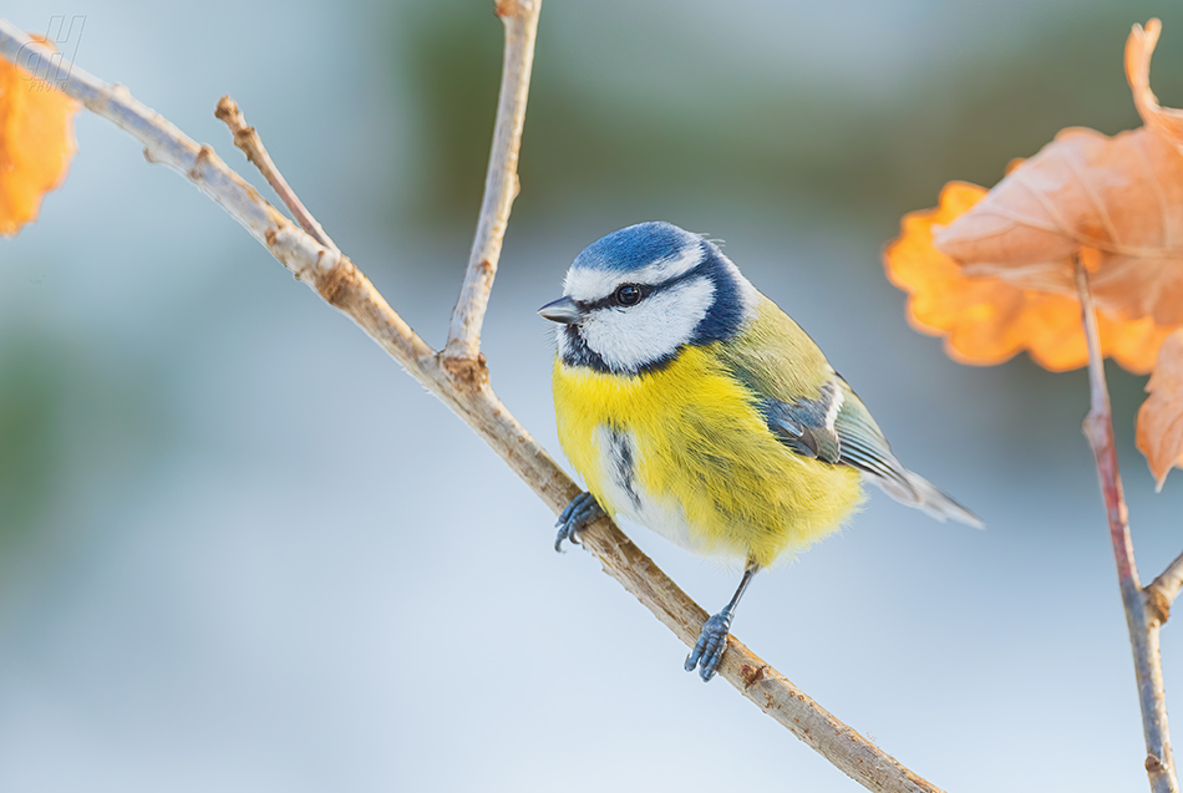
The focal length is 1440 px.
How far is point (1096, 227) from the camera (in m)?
0.205
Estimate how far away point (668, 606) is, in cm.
22.5
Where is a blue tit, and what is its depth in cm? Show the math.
Location: (710, 413)
Edges: (572, 264), (822, 537)
Span in pixels = √((822 - 572)² + (537 - 264)²) = 370 px
Physical span ≈ 6.7 cm
Distance = focal length × physical span / span in pixels = 1440 × 6.7 / 370 = 26.1 cm
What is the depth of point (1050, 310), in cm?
22.9
